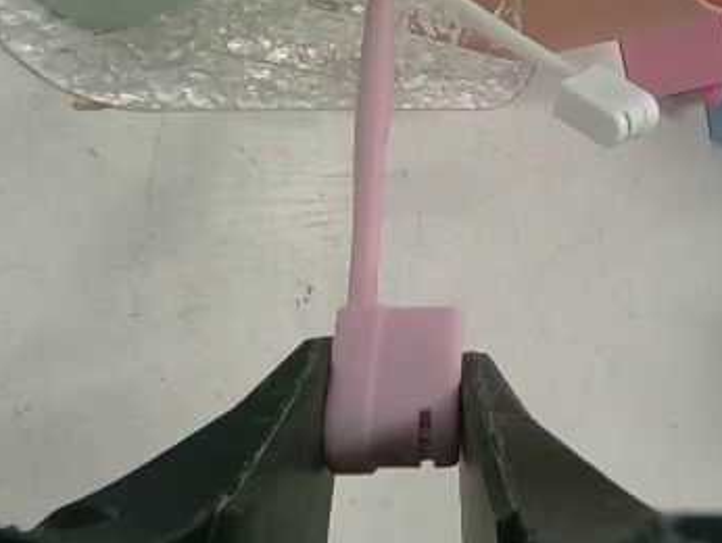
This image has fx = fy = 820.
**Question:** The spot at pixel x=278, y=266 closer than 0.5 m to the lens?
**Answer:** yep

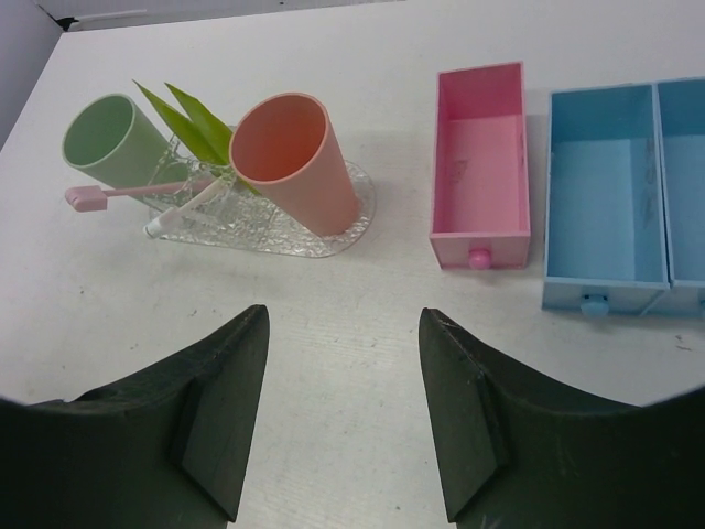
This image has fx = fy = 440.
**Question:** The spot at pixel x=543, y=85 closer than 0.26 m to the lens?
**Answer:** nope

